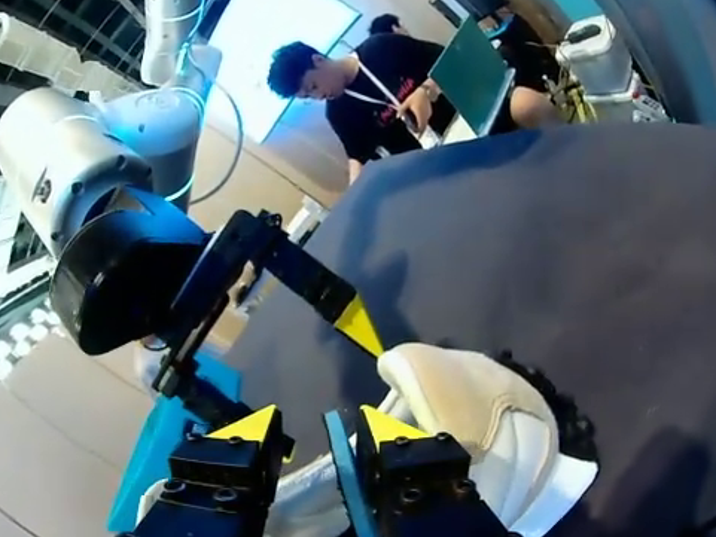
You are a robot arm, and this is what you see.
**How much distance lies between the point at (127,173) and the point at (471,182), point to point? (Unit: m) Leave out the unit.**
0.375

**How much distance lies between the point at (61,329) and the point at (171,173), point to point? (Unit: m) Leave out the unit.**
2.561

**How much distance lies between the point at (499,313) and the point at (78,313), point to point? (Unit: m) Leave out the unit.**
0.264

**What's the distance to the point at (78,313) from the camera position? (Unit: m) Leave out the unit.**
0.085

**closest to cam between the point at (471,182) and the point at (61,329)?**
point at (471,182)

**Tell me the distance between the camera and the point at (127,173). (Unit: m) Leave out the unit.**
0.158

